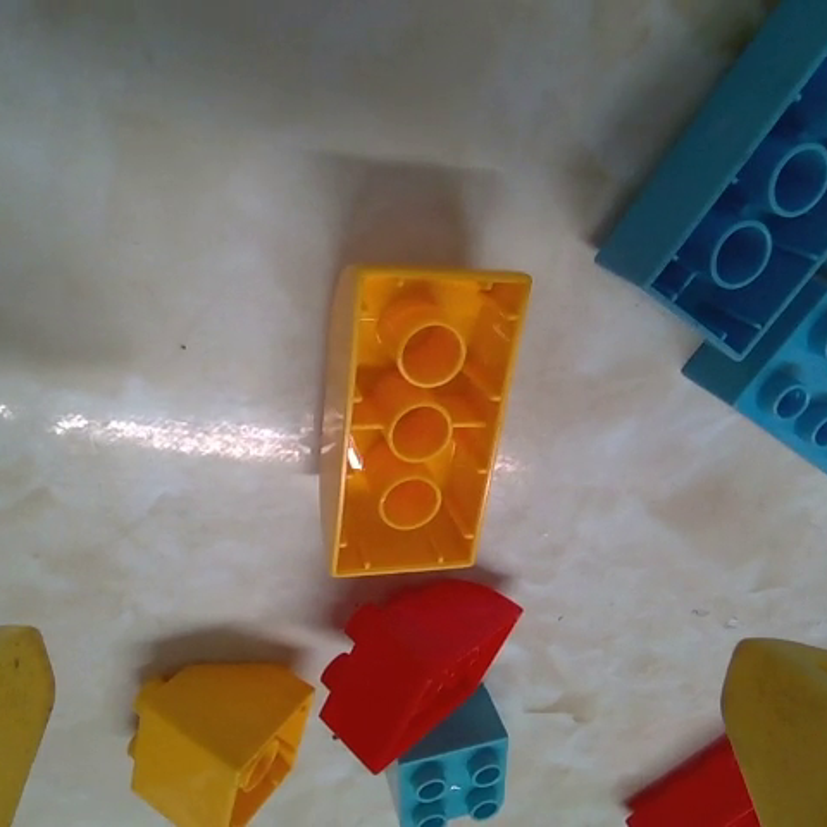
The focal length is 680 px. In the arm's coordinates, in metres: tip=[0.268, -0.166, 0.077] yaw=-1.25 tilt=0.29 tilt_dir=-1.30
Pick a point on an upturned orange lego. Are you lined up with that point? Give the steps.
Upturned orange lego: at (412, 424)
Where the gripper would land: (317, 479)
Error right in the image ≈ 0.019 m
Error up in the image ≈ 0.013 m
Image right, in the arm's axes = (cos(yaw), sin(yaw)) = (cos(-1.25), sin(-1.25)) = (0.315, -0.949)
Image up, in the arm's axes = (-sin(yaw), cos(yaw)) = (0.949, 0.315)
Move = error right · image right + error up · image up = 0.019 · (0.315, -0.949) + 0.013 · (0.949, 0.315) = (0.018, -0.014) m
Goal = tip + move = (0.268, -0.166) + (0.018, -0.014) = (0.286, -0.180) m
Distance to move = √(0.018² + (-0.014)²) = 0.023 m
Lined up (within 0.02 m)? 0.023 ≥ 0.02, so no
